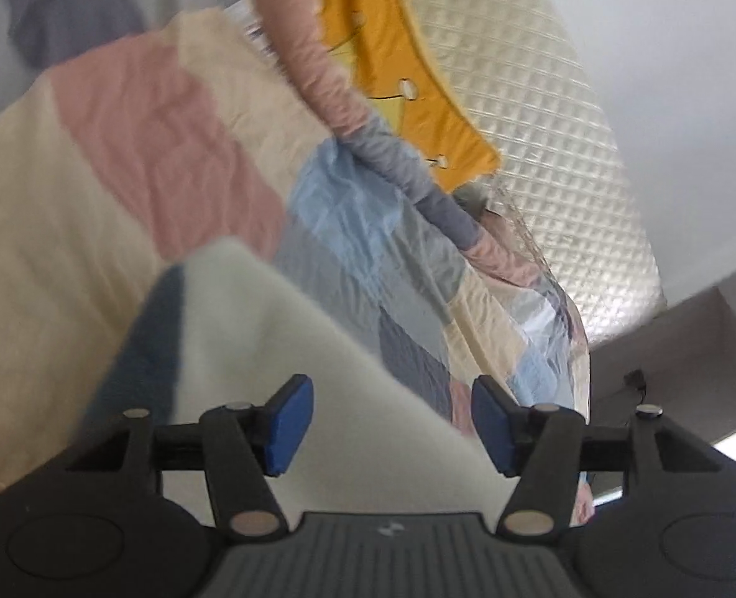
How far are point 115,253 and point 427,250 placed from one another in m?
0.503

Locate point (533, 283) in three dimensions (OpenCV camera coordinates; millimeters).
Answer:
(378, -35, 1035)

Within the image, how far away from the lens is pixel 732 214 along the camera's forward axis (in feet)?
4.586

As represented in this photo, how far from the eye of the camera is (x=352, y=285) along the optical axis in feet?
1.755

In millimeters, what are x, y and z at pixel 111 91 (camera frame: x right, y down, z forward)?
(-194, -151, 290)

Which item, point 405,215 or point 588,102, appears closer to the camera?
point 405,215

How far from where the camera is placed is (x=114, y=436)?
8.7 cm

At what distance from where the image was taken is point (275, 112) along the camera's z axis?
0.530 meters

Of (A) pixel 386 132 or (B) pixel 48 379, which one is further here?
(A) pixel 386 132

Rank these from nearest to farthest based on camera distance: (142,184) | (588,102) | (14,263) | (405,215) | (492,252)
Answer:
(14,263)
(142,184)
(405,215)
(492,252)
(588,102)

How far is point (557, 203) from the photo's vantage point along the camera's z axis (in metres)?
1.280

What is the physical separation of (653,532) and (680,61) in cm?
157.6

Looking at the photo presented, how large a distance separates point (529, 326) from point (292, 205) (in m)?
0.729

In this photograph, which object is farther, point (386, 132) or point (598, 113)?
point (598, 113)

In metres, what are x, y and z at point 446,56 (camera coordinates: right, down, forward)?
(0.184, -0.587, 1.026)

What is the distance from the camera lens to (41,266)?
8.12 inches

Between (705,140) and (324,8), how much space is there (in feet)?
4.322

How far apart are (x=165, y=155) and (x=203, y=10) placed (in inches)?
10.04

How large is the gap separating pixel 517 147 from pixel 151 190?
1.075 metres

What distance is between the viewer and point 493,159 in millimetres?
1095

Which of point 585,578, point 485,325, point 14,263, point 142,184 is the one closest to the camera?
point 585,578

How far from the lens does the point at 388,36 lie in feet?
2.828

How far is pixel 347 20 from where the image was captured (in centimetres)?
79.2
